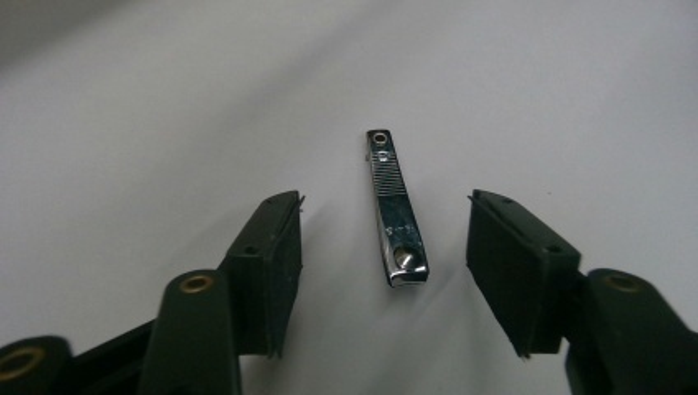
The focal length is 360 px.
Query: Locate a small metal nail clipper and estimate the distance from the camera (inches).
Result: (395, 224), 4.3 in
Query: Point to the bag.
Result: I don't see any bag in this image.
Query: Estimate how far from the lens the point at (425, 288) is.
Result: 4.4 in
Query: Please compute the straight-line distance between the point at (142, 188) and the point at (84, 120).
Result: 1.5 in
